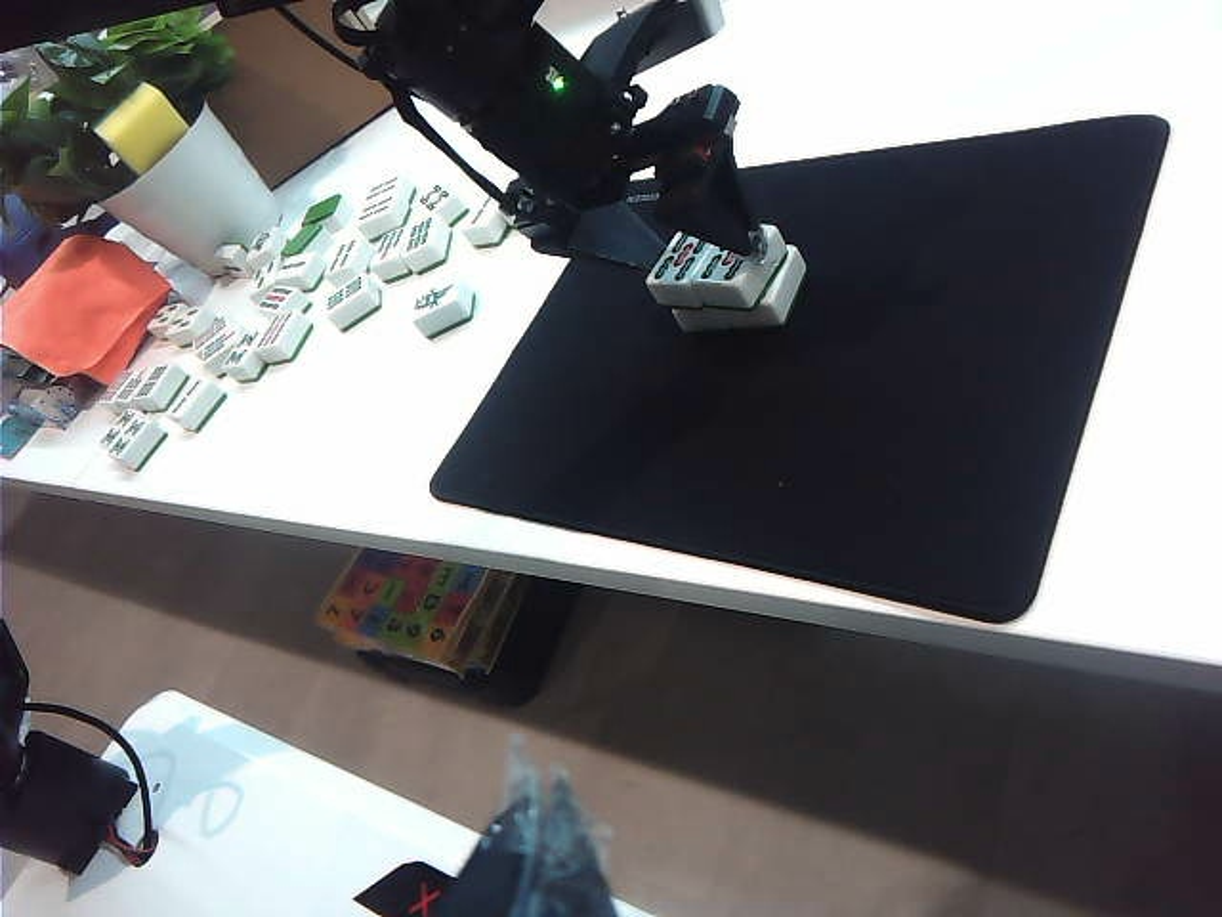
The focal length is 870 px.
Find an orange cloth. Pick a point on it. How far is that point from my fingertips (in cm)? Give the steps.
Where the fingertips would meet: at (540, 794), depth ≈ 9.6 cm
Orange cloth: at (79, 316), depth ≈ 95.1 cm
Ahead = object depth - fingertip depth = 95.1 - 9.6 = 85.5 cm
Right of the fingertips ≈ -58.3 cm
Down from the fingertips ≈ -18.9 cm
Distance = √(ahead² + right² + down²) = √(85.5² + (-58.3)² + (-18.9)²) = 105.2 cm
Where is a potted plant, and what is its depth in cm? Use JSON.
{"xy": [201, 199], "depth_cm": 93.7}
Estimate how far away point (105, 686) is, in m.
2.156
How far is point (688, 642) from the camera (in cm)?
140.1
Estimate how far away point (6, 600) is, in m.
2.719
